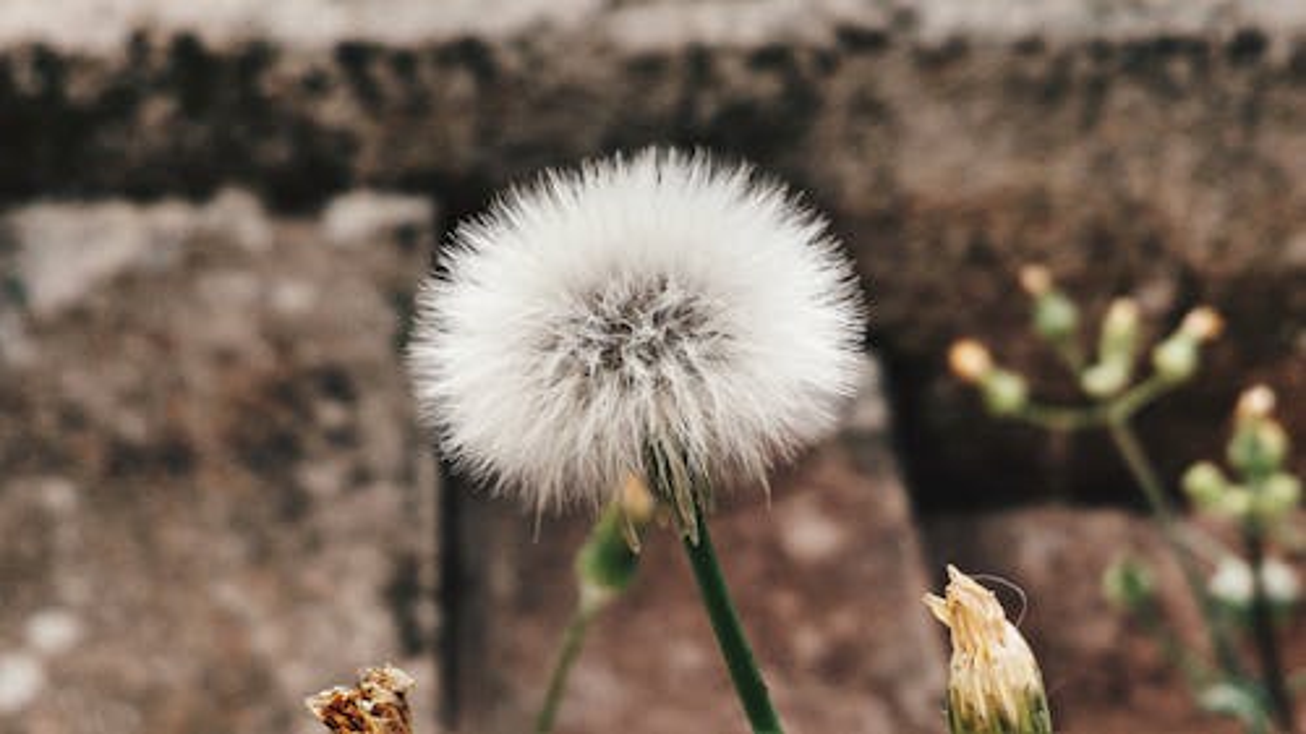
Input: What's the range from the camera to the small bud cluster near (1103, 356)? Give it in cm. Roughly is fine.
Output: 23 cm.
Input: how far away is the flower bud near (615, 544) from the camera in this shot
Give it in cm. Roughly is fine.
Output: 17 cm.
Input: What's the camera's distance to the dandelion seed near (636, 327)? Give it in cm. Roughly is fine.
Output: 15 cm.
